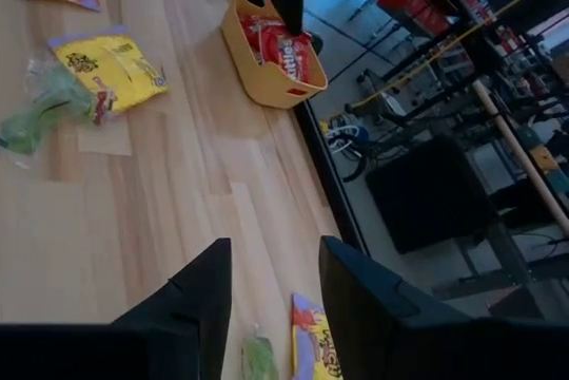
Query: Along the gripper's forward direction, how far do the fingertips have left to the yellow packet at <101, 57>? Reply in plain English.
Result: About 215 mm along the axis.
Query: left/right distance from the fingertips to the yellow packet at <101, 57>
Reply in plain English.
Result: About 125 mm left.
